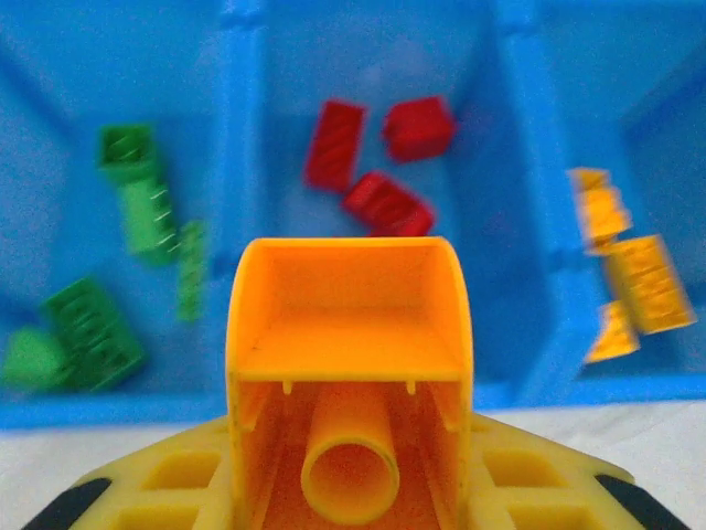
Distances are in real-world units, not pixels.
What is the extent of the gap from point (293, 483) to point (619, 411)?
0.998 ft

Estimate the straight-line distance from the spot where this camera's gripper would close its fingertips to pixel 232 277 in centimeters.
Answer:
10.6

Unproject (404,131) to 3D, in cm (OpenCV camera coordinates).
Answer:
(4.0, -9.4, 30.3)

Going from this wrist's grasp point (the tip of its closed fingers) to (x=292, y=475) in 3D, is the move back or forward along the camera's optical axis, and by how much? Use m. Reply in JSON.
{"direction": "back", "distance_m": 0.030}

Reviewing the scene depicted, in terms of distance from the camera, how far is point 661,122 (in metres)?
0.314

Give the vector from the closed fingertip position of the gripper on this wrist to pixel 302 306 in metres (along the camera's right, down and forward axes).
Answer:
(-0.010, -0.026, 0.002)

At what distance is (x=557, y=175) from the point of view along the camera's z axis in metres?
0.208

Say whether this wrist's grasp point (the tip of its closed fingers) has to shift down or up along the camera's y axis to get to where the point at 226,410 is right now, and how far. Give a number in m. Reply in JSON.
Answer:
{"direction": "down", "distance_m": 0.035}

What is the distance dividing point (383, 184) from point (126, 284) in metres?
0.185

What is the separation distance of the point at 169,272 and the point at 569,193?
24.4 cm

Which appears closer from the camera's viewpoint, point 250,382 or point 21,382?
point 250,382

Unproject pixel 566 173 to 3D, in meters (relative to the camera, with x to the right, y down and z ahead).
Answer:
(0.106, -0.045, 0.208)

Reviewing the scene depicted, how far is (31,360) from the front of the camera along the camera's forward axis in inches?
9.40

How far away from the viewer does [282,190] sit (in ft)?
1.032

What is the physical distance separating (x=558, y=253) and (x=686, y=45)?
0.673ft

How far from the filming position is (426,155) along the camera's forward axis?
32.1 centimetres

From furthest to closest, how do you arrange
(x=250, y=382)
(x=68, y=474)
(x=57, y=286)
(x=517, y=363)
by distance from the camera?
1. (x=57, y=286)
2. (x=68, y=474)
3. (x=517, y=363)
4. (x=250, y=382)

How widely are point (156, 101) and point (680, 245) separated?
1.261 feet

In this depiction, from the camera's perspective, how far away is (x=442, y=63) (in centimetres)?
28.5

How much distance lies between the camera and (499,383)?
0.786 ft

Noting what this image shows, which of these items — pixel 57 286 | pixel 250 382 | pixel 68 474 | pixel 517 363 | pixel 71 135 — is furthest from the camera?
pixel 71 135

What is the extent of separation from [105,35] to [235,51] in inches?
3.97

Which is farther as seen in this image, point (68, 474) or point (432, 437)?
point (68, 474)

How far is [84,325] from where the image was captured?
0.256 metres

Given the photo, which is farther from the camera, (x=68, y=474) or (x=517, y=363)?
(x=68, y=474)

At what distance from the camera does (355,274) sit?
0.086 meters

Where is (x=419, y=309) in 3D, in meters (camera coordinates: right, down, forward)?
(0.015, 0.009, 0.089)
